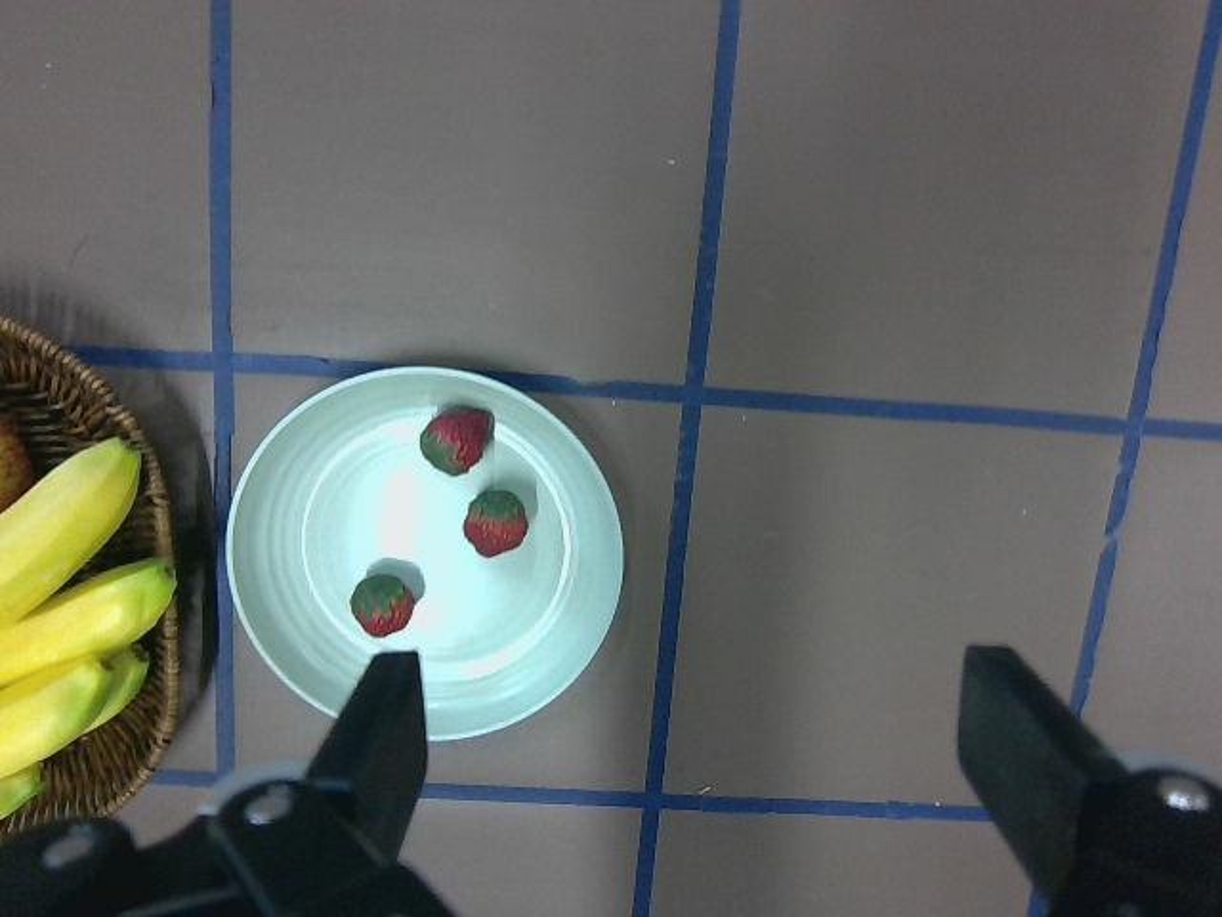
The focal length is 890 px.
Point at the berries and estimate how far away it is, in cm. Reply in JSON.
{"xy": [495, 520], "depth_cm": 43.9}
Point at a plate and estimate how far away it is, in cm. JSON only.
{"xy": [306, 535], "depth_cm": 46.1}
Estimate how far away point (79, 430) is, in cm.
44.3
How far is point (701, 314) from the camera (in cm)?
45.6
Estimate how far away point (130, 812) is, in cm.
49.8
